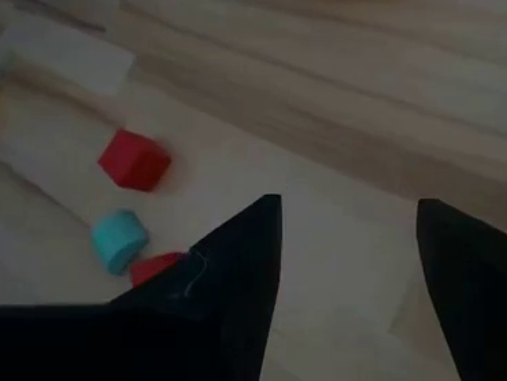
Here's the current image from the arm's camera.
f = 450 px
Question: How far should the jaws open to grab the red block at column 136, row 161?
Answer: 4.1 cm

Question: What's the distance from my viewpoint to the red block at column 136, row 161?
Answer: 29.6 cm

